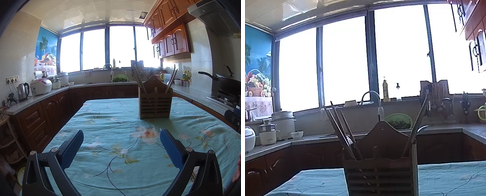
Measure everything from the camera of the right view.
Question: Can you tell if point x=335, y=30 is closer to the camera than point x=248, y=153? Answer in JSON.
Answer: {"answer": false}

Question: How far does the camera sit from point x=311, y=15? [meters] Answer in JSON.
Answer: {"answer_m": 2.29}

Question: distance point x=248, y=153 and point x=472, y=3
[meters] Answer in JSON.
Answer: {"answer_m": 1.85}

Question: whats closer to the camera point x=472, y=3 or point x=316, y=118
Answer in JSON.
Answer: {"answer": "point x=472, y=3"}

